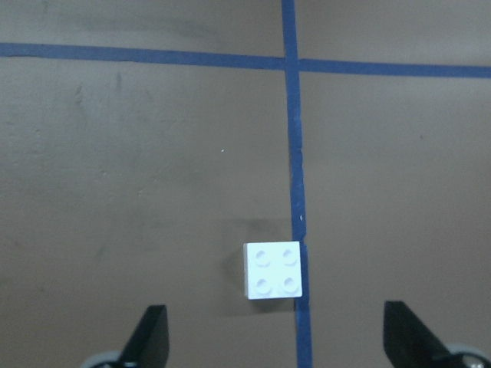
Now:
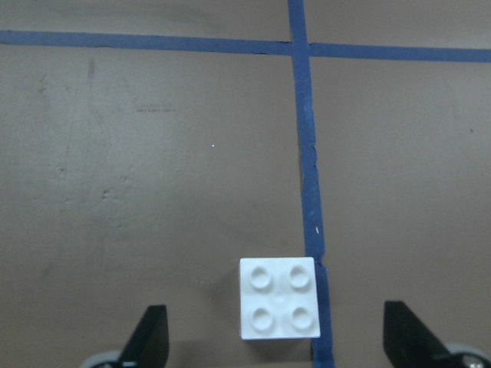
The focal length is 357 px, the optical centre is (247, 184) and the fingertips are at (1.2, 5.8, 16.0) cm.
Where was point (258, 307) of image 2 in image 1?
[260, 278]
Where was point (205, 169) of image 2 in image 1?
[216, 170]
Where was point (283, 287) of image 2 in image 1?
[277, 263]
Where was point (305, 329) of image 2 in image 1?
[292, 291]
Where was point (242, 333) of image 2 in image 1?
[249, 295]
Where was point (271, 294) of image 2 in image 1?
[269, 269]
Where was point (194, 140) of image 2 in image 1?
[207, 146]
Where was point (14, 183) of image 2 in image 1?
[66, 183]
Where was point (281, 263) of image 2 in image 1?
[276, 246]
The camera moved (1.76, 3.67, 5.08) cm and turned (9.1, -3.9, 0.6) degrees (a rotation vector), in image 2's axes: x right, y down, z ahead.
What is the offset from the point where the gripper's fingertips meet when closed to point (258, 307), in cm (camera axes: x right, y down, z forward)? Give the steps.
In image 1: (260, 278)
Lens distortion: small
With the camera's turn undone = (260, 278) rotated by (-9.1, 3.9, -0.6) degrees = (287, 342)
Disparity in y = 342 - 307 = 35 px
Pixels from centre = 342 - 184 = 158 px
Depth = (focal length * move down - pixels from centre * move ahead) / disparity = (357 * 3.67 - 158 * 5.08) / 35 = (1310.19 - 802.64) / 35 = 507.55 / 35 = 14.5 cm
Right of the camera = (x - centre x) * depth / focal length = (258 - 247) * 14.5 / 357 = 0.4 cm
Down from the camera = (y - centre y) * depth / focal length = (307 - 184) * 14.5 / 357 = 5.0 cm
From the fingertips = (right, down, depth) - fingertips = (0.4, 5.0, 14.5) - (1.2, 5.8, 16.0) = (-0.8, -0.8, -1.5) cm
Between the fingers? yes
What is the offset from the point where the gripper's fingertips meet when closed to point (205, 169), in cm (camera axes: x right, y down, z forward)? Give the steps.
In image 1: (216, 170)
Lens distortion: small
With the camera's turn undone = (216, 170) rotated by (-9.1, 3.9, -0.6) degrees = (240, 227)
Disparity in y = 227 - 169 = 58 px
Pixels from centre = 227 - 184 = 43 px
Depth = (focal length * move down - pixels from centre * move ahead) / disparity = (357 * 3.67 - 43 * 5.08) / 58 = (1310.19 - 218.44) / 58 = 1091.75 / 58 = 18.8 cm
Right of the camera = (x - centre x) * depth / focal length = (205 - 247) * 18.8 / 357 = -2.2 cm
Down from the camera = (y - centre y) * depth / focal length = (169 - 184) * 18.8 / 357 = -0.8 cm
From the fingertips = (right, down, depth) - fingertips = (-2.2, -0.8, 18.8) - (1.2, 5.8, 16.0) = (-3.4, -6.6, 2.8) cm
Between the fingers? no
